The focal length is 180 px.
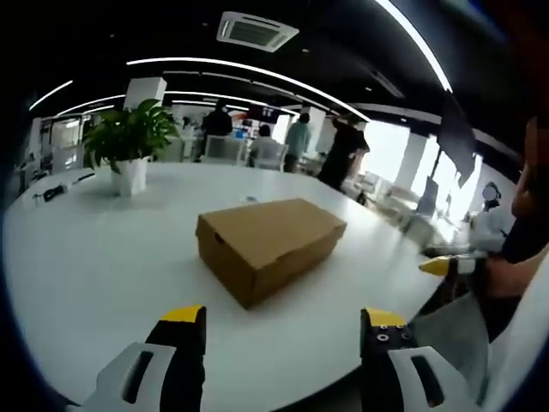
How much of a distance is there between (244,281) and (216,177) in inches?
28.02

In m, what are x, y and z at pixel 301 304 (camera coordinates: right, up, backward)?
(0.032, -0.141, -0.290)

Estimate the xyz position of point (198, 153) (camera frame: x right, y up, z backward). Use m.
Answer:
(-1.433, 1.171, -2.668)

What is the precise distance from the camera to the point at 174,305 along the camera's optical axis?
0.215 meters

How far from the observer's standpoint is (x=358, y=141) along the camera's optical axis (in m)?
2.309

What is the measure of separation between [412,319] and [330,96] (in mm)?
5186

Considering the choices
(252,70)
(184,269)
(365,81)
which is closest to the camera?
(184,269)

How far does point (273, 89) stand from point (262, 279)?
6068 millimetres

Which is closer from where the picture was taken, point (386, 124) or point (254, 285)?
point (254, 285)

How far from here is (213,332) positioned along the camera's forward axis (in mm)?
201

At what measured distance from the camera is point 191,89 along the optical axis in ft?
13.840

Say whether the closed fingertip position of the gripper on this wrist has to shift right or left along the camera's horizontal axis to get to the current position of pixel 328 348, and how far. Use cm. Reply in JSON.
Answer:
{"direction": "right", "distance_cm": 6.9}

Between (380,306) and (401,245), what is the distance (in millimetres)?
438

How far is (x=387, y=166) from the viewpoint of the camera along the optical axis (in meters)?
4.180

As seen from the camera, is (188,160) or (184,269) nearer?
(184,269)

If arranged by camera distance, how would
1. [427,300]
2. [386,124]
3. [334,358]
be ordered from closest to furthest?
[334,358]
[427,300]
[386,124]

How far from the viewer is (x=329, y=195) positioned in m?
1.036

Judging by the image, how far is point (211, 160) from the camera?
6.632ft

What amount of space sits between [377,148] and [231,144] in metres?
4.227

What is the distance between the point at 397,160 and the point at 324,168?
2929 millimetres

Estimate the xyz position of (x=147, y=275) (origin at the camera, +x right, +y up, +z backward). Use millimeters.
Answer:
(-236, -93, -239)

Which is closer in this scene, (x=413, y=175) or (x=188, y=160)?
(x=188, y=160)

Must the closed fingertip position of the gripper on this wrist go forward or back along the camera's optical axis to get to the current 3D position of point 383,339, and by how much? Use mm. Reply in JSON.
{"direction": "back", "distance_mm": 60}

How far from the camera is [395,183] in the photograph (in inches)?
159.40

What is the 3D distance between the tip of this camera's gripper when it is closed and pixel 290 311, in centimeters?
17.5

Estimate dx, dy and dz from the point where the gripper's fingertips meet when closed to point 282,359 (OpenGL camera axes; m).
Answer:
(0.002, -0.130, -0.066)

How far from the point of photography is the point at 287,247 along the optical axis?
27.1 cm
